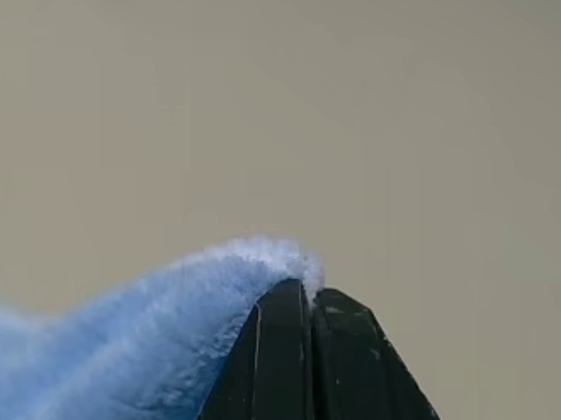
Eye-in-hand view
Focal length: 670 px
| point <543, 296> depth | 38.3 cm |
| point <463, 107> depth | 55.4 cm |
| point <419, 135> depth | 51.2 cm |
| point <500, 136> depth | 52.3 cm |
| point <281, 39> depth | 63.0 cm |
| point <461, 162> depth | 48.9 cm |
